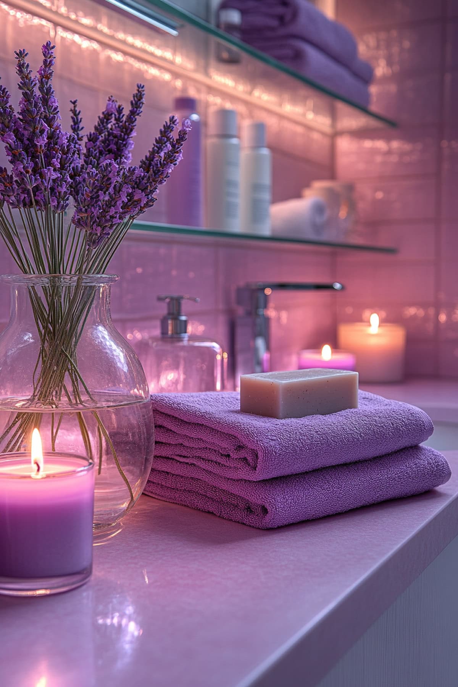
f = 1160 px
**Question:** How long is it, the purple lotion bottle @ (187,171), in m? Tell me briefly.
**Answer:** 0.16 meters or so.

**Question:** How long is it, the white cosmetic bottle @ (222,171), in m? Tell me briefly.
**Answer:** 0.16 meters or so.

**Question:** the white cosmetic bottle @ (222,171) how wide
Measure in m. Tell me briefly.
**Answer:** Just about 0.04 meters.

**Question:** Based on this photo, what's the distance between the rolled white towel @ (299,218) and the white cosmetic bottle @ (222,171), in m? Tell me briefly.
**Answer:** About 0.22 meters apart.

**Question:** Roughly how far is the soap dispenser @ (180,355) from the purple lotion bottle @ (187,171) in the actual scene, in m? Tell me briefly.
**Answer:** Looks like 0.23 meters.

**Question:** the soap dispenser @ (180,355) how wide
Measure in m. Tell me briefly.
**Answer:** Probably around 0.09 meters.

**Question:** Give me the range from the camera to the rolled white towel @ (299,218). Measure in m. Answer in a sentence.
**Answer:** I'd estimate 1.70 meters.

